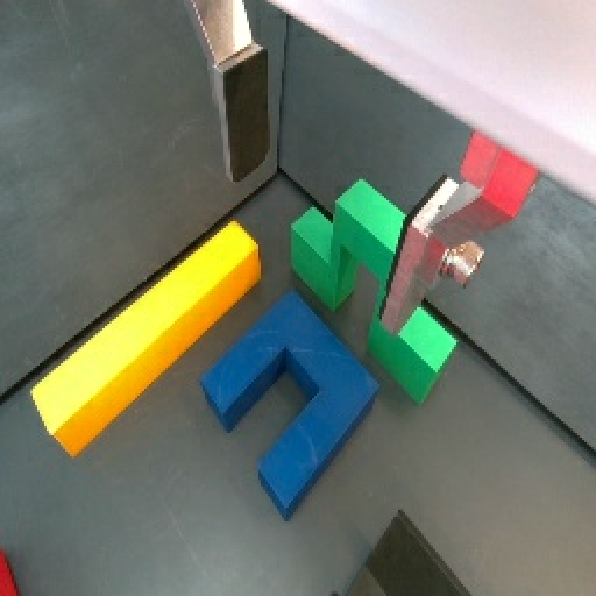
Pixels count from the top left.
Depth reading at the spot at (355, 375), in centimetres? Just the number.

28.6

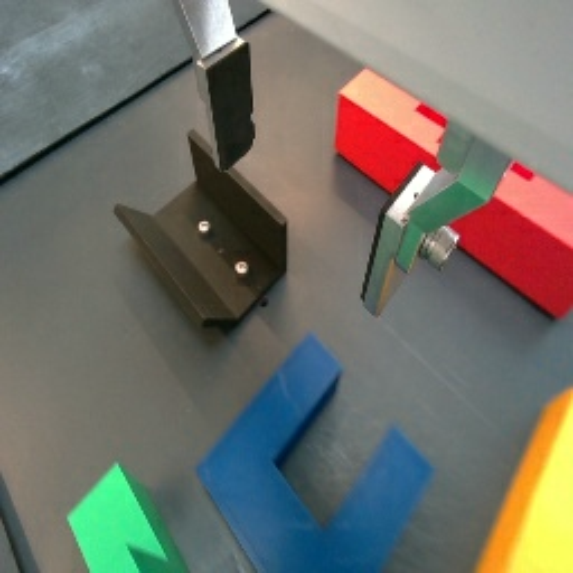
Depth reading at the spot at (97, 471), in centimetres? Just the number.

23.3

